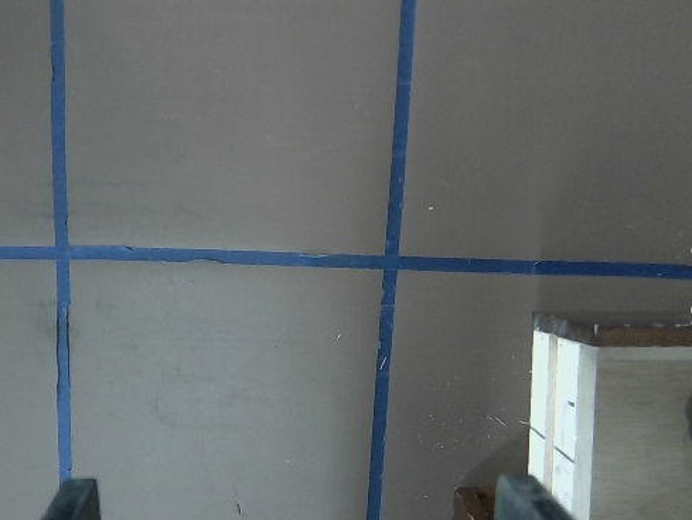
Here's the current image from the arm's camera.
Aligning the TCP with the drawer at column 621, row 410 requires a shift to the right.
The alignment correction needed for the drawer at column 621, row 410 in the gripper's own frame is 180 mm to the right and 46 mm down.
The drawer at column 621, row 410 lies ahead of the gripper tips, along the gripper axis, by 188 mm.
